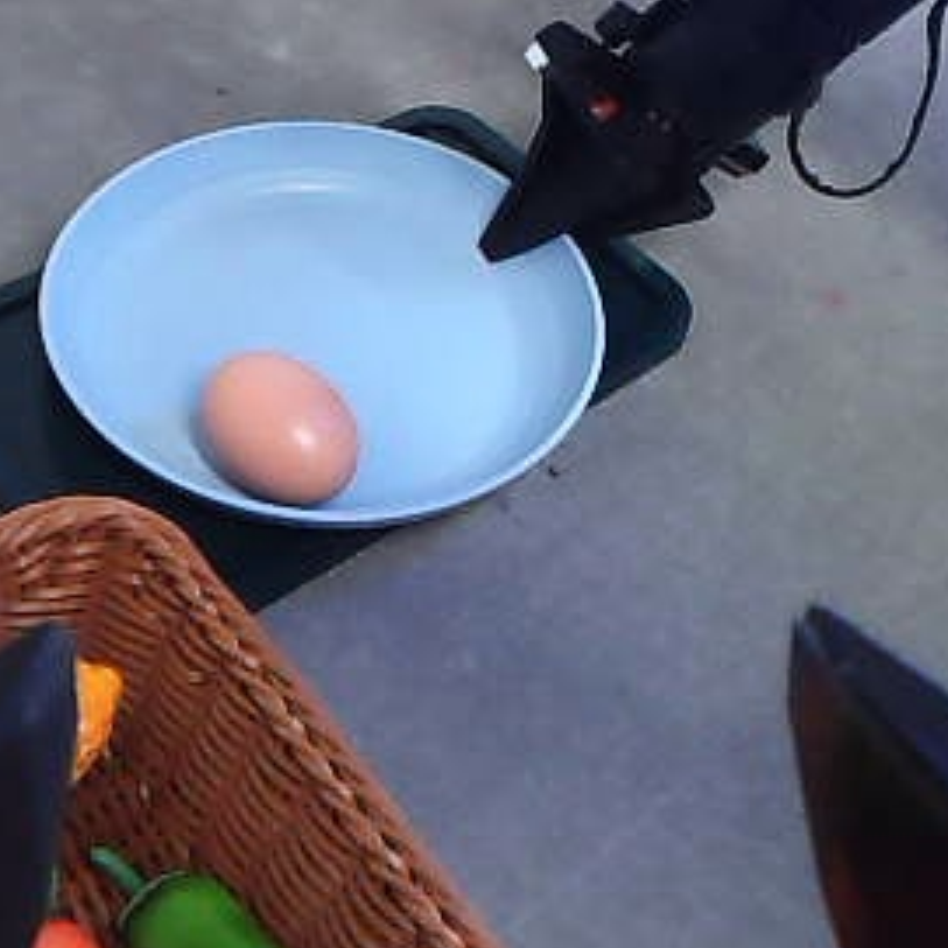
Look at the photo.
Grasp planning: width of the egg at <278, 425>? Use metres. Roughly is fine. 0.06 m
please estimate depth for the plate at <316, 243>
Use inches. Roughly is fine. 25 in
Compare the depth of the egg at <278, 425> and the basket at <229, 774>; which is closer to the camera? the basket
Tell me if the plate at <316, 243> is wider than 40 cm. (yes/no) no
